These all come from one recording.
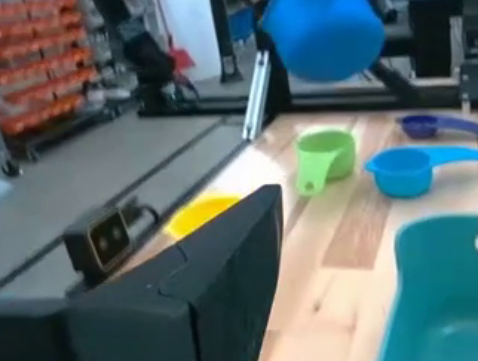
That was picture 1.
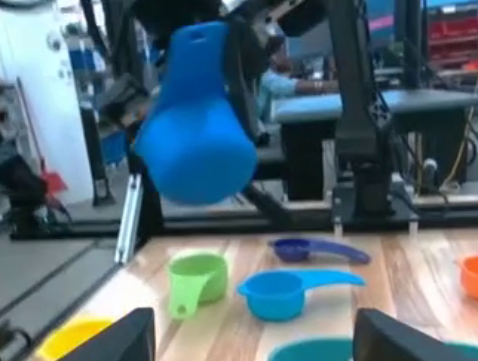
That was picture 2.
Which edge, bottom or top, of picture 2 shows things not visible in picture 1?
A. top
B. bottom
A
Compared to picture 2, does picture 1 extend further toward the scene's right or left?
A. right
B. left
B
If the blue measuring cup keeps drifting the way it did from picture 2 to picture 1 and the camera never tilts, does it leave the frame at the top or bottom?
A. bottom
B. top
B
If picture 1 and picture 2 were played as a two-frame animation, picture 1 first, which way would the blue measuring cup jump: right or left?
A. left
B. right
A
